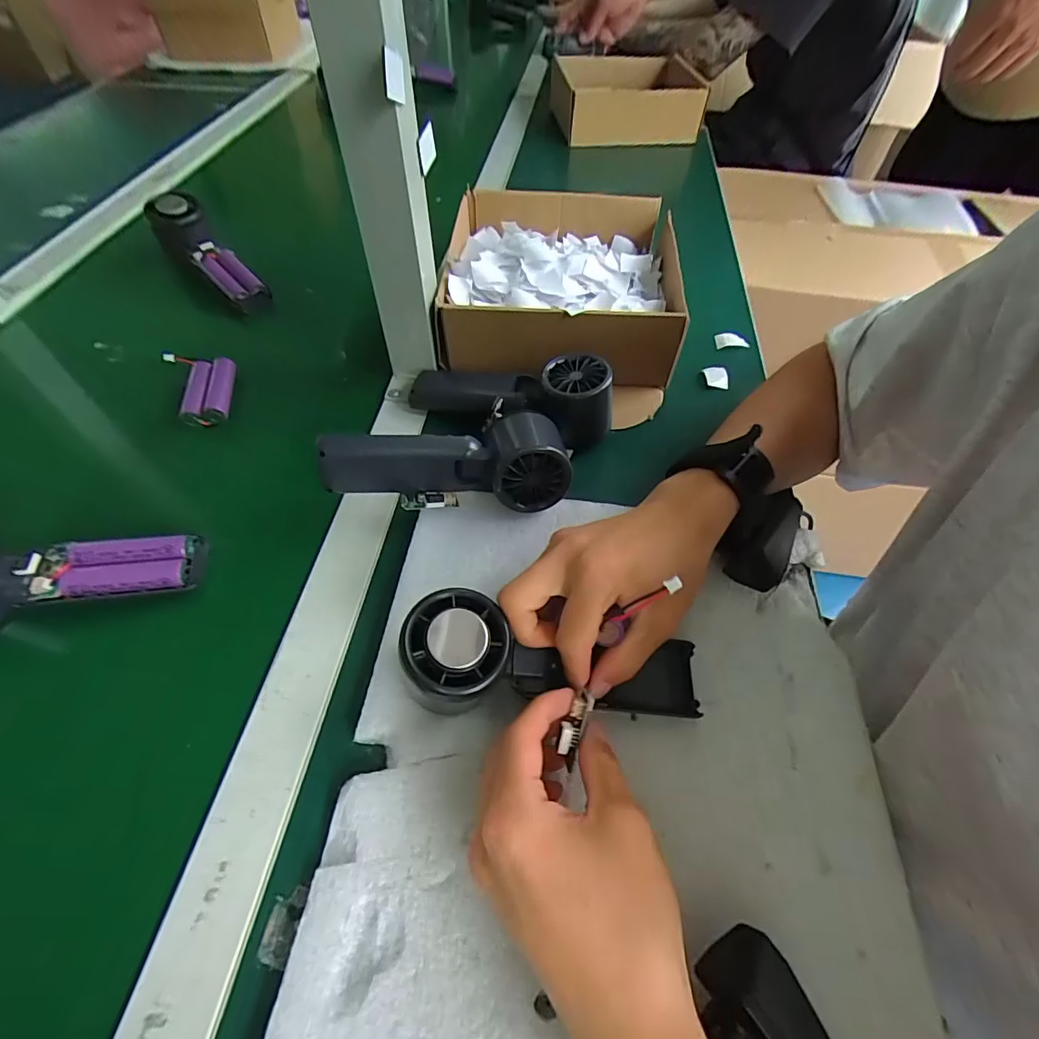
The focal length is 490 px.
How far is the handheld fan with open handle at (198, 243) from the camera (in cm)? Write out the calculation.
Opposite edges: (156, 196), (249, 310)
Actual size ~ 15.4 cm
Size in pixels = sqrt((249 - 156)**2 + (310 - 196)**2) = 147 px
Depth = focal length * actual size / size in pixels = 490 * 15.4 / 147 = 51.3 cm
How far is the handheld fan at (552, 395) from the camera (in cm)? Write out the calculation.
Opposite edges: (418, 374), (610, 427)
Actual size ~ 15.9 cm
Size in pixels = sqrt((610 - 418)**2 + (427 - 374)**2) = 199 px
Depth = focal length * actual size / size in pixels = 490 * 15.9 / 199 = 39.2 cm
